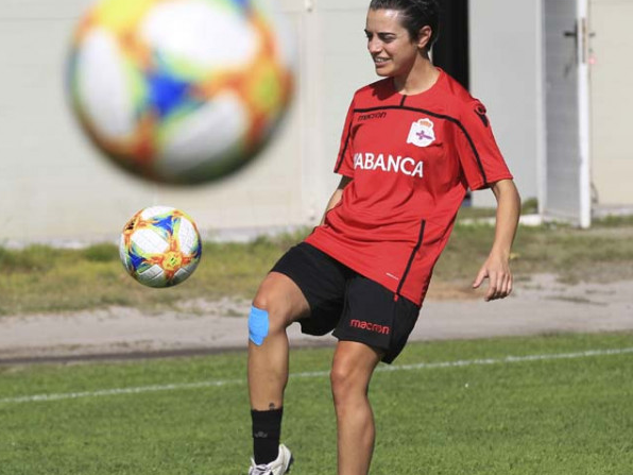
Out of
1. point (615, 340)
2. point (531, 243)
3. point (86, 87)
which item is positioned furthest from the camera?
point (531, 243)

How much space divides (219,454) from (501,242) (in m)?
4.56

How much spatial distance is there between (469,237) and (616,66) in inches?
167

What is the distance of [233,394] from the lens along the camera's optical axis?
2024 cm

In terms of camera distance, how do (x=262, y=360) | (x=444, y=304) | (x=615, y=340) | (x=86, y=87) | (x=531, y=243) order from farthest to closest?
(x=531, y=243)
(x=444, y=304)
(x=615, y=340)
(x=86, y=87)
(x=262, y=360)

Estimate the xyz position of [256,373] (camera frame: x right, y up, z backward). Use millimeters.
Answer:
(-220, -500, -12620)

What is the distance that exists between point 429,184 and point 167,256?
109 centimetres

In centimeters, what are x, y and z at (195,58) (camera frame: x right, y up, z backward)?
(-61, 90, -1725)

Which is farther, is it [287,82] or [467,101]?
[287,82]

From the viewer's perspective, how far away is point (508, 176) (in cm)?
1279

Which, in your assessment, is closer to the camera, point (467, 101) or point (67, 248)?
point (467, 101)

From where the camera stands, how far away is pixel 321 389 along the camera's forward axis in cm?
2047

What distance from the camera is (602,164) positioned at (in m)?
36.7

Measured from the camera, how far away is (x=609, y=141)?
36741mm

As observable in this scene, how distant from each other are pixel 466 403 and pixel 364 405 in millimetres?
6533

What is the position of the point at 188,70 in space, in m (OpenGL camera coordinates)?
(-0.65, 0.85, -17.50)

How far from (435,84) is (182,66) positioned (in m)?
4.62

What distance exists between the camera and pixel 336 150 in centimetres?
3464

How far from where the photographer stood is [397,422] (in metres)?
18.2

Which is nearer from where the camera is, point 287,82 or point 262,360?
point 262,360

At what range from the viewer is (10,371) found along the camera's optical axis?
2272cm

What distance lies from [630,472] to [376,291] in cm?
291

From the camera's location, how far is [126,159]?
16320mm
